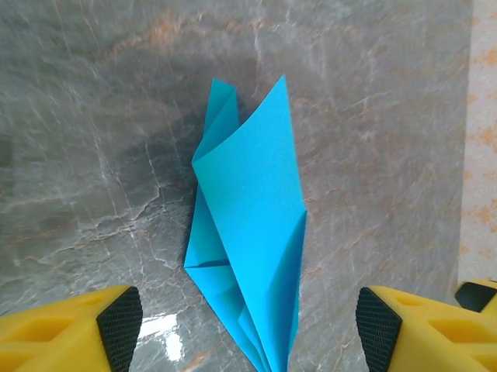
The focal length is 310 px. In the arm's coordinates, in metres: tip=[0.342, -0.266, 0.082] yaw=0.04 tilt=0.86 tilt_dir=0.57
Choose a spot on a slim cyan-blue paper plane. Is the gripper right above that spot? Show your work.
Slim cyan-blue paper plane: pixel (244, 251)
Spot straight below the gripper: (147, 257)
Offset right in the image ≈ 0.039 m
Offset up in the image ≈ -0.001 m
Image right, in the arm's axes = (cos(yaw), sin(yaw)) = (cos(0.04), sin(0.04)) = (0.999, 0.040)
Image up, in the arm's axes = (-sin(yaw), cos(yaw)) = (-0.040, 0.999)
Move = offset right × image right + offset up × image up = 0.039 × (0.999, 0.040) + (-0.001) × (-0.040, 0.999) = (0.039, 0.001) m
Target = tip + move = (0.342, -0.266) + (0.039, 0.001) = (0.381, -0.265) m
Length of the move = √(0.039² + 0.001²) = 0.039 m
Lined up (within 0.02 m)? 0.039 ≥ 0.02, so no
